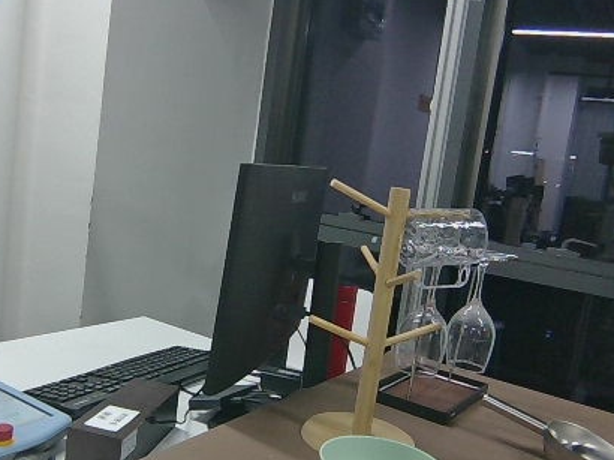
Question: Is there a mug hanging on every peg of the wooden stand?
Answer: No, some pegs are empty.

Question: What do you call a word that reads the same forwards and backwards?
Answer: It is called a palindrome.

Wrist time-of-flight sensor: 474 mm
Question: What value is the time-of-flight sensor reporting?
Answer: 474 mm

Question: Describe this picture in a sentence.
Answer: A wooden peg stand, glasses on a rack, a green bowl and a metal ladle sit on a brown surface, with a black monitor and keyboard behind them near dark windows.

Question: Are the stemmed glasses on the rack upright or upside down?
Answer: Upside down

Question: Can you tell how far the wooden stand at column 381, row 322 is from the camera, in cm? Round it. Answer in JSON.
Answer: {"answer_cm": 89}

